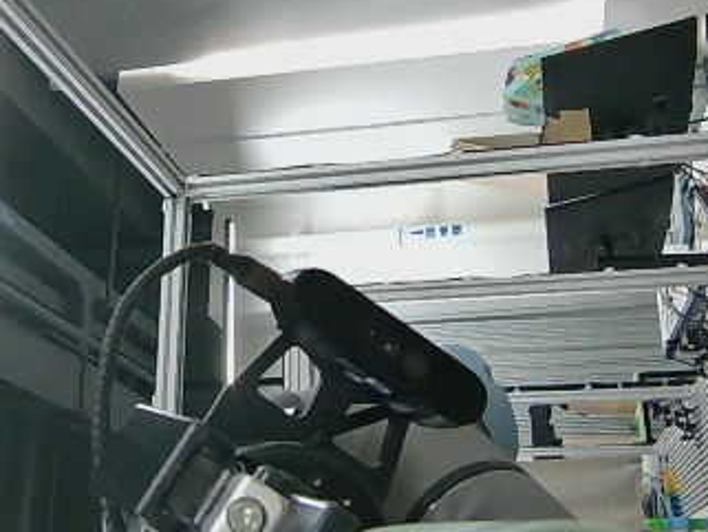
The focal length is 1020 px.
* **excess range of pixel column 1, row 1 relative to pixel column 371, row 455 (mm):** 571
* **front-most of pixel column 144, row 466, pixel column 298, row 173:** pixel column 144, row 466
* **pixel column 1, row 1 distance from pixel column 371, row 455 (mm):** 753
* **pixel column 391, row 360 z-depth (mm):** 370
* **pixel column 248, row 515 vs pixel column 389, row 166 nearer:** pixel column 248, row 515
